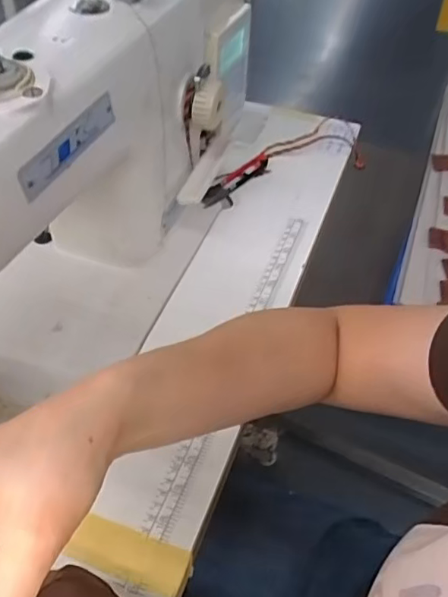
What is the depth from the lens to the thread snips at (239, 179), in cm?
61.9
